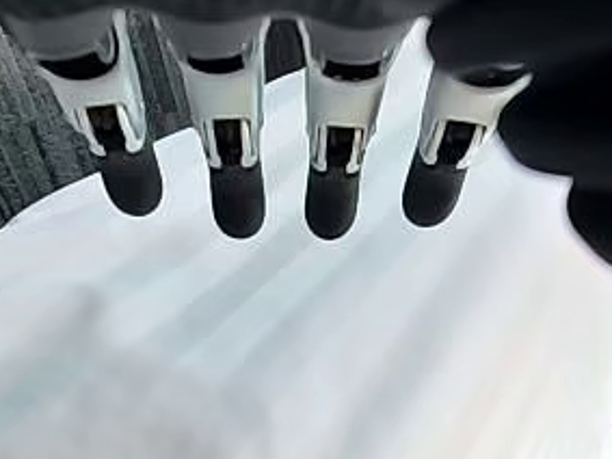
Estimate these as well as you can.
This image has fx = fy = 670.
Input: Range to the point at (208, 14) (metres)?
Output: 0.081 metres, roughly.
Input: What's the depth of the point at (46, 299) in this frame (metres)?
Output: I'd say 0.243 metres.
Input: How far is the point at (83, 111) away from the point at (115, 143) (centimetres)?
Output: Straight line: 1.2 centimetres.
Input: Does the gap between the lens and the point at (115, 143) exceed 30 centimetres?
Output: No
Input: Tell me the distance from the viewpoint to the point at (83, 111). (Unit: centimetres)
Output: The depth is 13.8 centimetres.
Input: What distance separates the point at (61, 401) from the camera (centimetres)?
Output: It's 21.1 centimetres away.
